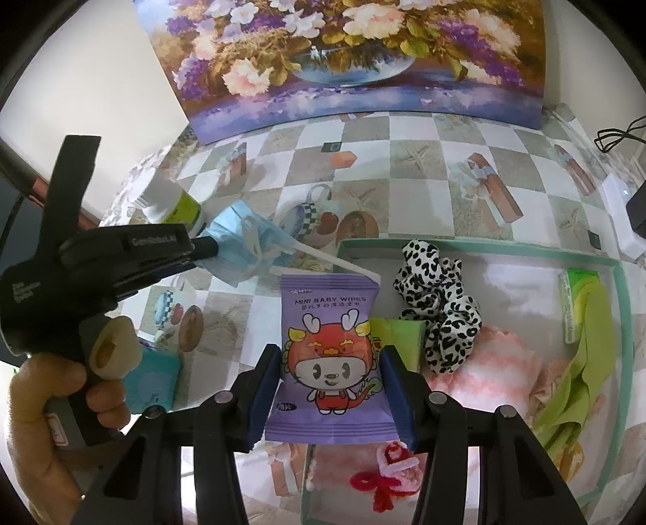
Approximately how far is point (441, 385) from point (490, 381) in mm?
35

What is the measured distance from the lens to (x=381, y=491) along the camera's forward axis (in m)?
0.13

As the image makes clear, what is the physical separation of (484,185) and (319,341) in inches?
9.12

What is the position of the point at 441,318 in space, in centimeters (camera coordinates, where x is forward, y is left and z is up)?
(15.6, -7.8, -2.3)

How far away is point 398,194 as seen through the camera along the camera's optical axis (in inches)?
9.08

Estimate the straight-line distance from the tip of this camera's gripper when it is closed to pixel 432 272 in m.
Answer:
0.08

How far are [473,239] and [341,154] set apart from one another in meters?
0.18

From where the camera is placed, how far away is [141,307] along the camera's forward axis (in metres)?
0.28

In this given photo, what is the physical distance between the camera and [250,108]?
31.9cm

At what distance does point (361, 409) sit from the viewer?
0.341ft

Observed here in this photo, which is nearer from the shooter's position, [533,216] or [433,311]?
[433,311]

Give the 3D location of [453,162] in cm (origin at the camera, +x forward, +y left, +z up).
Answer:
(22.7, -14.0, 13.5)

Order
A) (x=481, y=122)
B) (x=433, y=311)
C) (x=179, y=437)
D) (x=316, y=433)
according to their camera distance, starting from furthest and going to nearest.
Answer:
(x=481, y=122), (x=433, y=311), (x=316, y=433), (x=179, y=437)

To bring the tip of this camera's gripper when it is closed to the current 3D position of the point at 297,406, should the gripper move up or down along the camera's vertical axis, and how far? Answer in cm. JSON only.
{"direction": "down", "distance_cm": 2.1}

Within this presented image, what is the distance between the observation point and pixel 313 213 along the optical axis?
0.25 metres

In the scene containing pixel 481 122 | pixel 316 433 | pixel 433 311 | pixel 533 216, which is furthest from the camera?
pixel 481 122

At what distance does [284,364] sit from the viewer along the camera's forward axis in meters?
0.12

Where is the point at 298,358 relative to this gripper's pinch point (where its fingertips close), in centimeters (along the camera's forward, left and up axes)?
(-1.4, 1.5, 0.1)

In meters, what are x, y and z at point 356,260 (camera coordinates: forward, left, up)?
(0.215, -0.026, 0.021)

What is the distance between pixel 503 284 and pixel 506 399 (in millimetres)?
104

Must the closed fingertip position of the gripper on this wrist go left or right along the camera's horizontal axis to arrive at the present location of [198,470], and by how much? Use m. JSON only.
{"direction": "left", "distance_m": 0.034}

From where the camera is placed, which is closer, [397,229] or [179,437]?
[179,437]

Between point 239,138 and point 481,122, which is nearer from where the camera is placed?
point 481,122

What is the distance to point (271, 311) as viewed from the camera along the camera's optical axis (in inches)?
8.92

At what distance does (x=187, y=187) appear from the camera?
0.35m

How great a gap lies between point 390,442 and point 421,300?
10.3 centimetres

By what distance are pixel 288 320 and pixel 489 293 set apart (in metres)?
0.16
